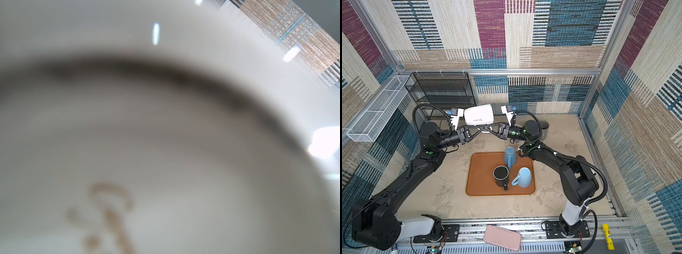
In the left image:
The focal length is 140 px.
[request] camera to point (152, 193) distance pls
Reply in plain English.
[reply] The photo places point (152, 193) at a depth of 6.8 centimetres.
[request] For this image, determine the depth of point (329, 81). Reply in plain English.
[reply] The camera's distance to point (329, 81) comes out to 61.1 centimetres.
[request] In this picture, how far from the camera is point (271, 40)? Reply in plain English.
[reply] Point (271, 40) has a depth from the camera of 62.8 centimetres.
